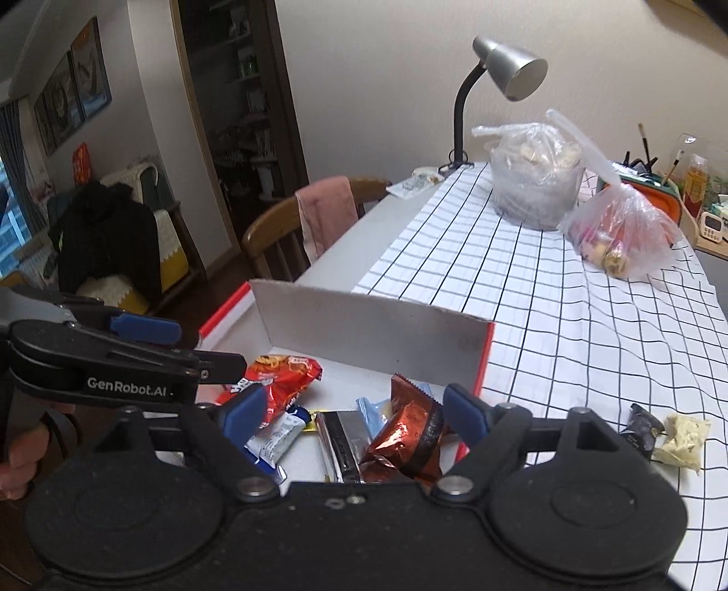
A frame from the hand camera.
Operator: point (521, 279) or the copper-brown metallic foil packet near (407, 432) nearer to camera
Robot: The copper-brown metallic foil packet near (407, 432) is nearer.
Operator: From where the camera is, is point (406, 153) the more distant one compared to the black-and-white checked tablecloth near (569, 318)? Yes or no?
Robot: yes
Operator: Please report the distance between the lens and point (288, 400). A rough figure will do.
Robot: About 335 mm.
Operator: Distance from camera: which is greater, point (178, 90) or point (183, 358)?
Robot: I'd go with point (178, 90).
